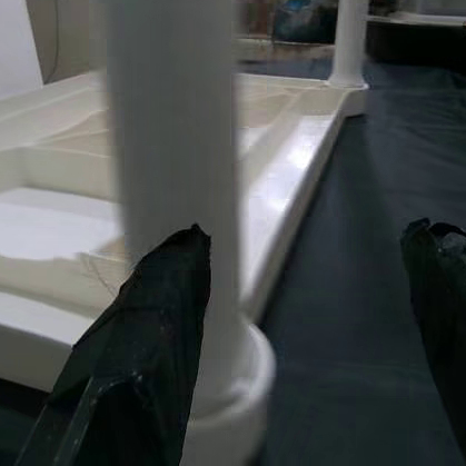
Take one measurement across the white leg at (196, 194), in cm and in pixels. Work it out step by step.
Actual size ≈ 3.0 cm
Endpoints: (122, 202), (236, 191)
Apparent size = √((236 − 122)² + (202 − 191)²) = 115 px
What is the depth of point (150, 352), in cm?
6.4
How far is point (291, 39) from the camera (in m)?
1.21
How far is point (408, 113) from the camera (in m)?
0.59
